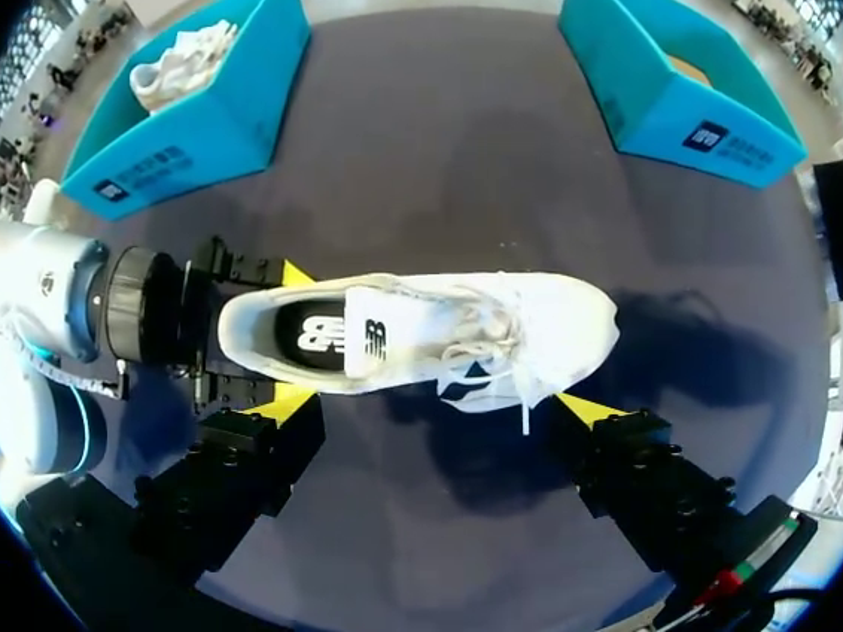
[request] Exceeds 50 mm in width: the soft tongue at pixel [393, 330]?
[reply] no
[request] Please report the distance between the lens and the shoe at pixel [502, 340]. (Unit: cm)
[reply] roughly 18.2 cm
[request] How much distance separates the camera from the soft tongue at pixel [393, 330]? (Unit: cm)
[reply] roughly 16.3 cm
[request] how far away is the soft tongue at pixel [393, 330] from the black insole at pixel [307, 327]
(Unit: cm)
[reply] roughly 10.5 cm
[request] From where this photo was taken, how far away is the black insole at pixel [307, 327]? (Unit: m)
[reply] roughly 0.231 m
